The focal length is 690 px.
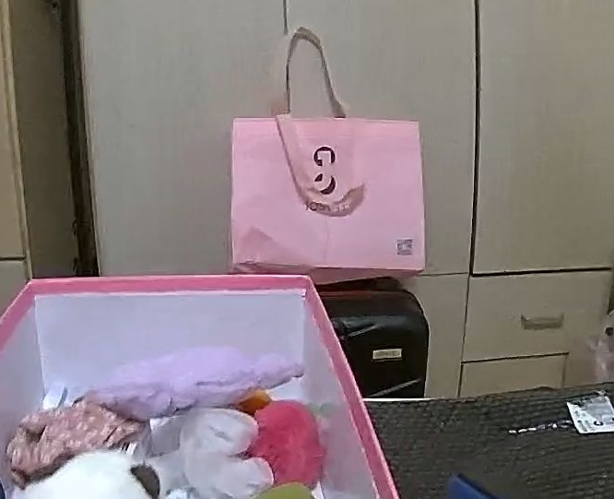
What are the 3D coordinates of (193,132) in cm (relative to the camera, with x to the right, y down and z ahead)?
(-19.3, -20.4, 117.0)

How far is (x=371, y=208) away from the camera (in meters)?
1.113

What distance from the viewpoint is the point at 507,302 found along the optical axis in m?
1.350

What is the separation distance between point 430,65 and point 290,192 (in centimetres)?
35.6

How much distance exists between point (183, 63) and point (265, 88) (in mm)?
146

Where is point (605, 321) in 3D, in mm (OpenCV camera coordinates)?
(644, 140, 1379)

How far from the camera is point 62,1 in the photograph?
1.257 m

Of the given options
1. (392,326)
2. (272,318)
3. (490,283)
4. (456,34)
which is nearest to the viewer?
(272,318)

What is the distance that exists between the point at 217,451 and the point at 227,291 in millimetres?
134

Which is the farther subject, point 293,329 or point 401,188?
point 401,188

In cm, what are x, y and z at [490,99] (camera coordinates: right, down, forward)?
(34.2, -28.0, 123.0)

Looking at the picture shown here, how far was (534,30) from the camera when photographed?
1207 millimetres

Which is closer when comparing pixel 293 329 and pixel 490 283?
pixel 293 329

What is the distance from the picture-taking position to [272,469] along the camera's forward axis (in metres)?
0.395

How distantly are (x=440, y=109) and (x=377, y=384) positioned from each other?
0.504 metres

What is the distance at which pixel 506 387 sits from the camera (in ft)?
4.620

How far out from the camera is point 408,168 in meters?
1.125

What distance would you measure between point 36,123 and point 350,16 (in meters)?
0.657

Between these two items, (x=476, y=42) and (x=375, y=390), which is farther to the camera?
(x=476, y=42)

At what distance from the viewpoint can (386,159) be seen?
3.695 ft

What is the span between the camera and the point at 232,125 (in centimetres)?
113.0

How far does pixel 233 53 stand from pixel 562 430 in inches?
34.05

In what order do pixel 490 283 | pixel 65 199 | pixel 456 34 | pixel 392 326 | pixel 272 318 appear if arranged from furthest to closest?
pixel 65 199 → pixel 490 283 → pixel 456 34 → pixel 392 326 → pixel 272 318
